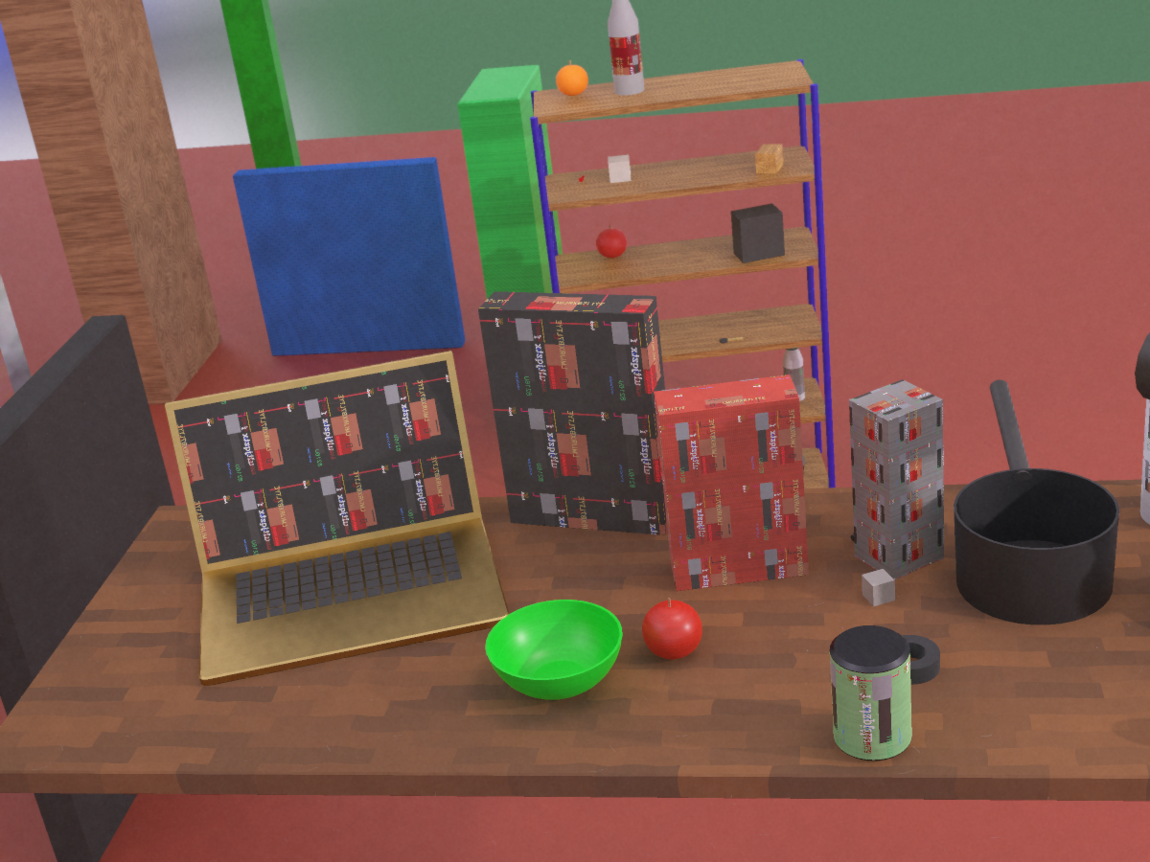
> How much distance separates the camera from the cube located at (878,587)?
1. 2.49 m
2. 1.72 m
2
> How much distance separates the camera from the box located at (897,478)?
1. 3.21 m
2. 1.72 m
2
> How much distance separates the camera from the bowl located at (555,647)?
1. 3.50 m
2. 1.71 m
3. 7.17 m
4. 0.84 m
2
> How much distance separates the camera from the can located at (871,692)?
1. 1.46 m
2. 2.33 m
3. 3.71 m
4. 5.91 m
1
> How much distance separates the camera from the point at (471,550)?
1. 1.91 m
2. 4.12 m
1
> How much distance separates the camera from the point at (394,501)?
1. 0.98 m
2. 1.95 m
2
